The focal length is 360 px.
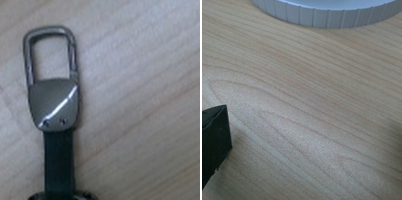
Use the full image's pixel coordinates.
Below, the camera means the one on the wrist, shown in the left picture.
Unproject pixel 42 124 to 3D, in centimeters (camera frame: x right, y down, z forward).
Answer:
(-2.3, 1.0, 14.0)

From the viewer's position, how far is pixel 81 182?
0.485 feet

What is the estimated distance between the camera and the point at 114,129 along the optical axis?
14.8 cm

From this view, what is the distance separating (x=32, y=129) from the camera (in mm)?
150

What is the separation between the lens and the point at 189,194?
0.144 meters

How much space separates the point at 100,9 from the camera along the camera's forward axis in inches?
5.90

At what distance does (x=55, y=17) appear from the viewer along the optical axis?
151 millimetres

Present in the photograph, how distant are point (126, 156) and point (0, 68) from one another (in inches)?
2.54

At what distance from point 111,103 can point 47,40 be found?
1.48 inches

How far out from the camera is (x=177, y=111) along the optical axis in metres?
0.146

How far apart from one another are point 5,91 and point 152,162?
2.70 inches

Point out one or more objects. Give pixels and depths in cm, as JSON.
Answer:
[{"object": "grey metal clip", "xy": [52, 75], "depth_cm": 15.0}, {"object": "short black strap", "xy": [60, 162], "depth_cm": 13.8}]

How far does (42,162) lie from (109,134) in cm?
3.1

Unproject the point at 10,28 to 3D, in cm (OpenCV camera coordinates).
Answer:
(-3.8, -3.0, 15.2)

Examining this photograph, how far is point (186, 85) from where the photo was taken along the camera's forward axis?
0.146 m
